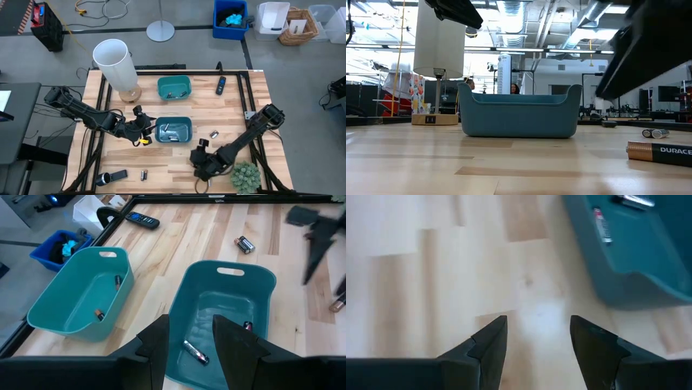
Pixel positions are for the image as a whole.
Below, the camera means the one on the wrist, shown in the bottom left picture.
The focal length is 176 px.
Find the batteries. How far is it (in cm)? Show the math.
Pixel: (195, 352)
Endpoints: (183, 342), (207, 362)
Span in pixels = √((207 - 183)² + (362 - 342)²) = 31 px
True span ≈ 5.3 cm
Depth = focal length · true span / span in pixels = 176 · 5.3 / 31 = 30.1 cm
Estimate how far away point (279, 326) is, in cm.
30.2
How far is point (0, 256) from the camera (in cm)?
248.6
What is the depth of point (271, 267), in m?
0.378
